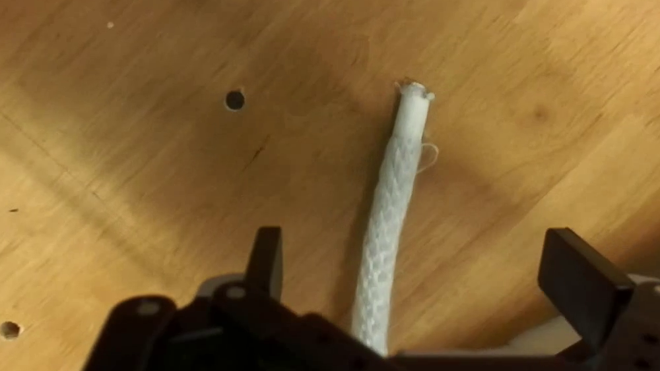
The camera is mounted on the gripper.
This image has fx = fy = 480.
(1) Kindly provide the distance between the surface at column 647, row 97 and the surface at column 353, row 64.
Solution: Roughly 14.5cm.
(2) Kindly provide the distance between the surface at column 197, row 270 and the surface at column 502, row 296.
Solution: Roughly 15.6cm.
(3) Kindly provide the distance between the surface at column 212, row 15 and the surface at column 631, row 55.
Solution: Roughly 20.0cm.
(4) How far into the scene is the surface at column 631, row 55, counting from the camera?
Solution: Estimated at 23.6cm.
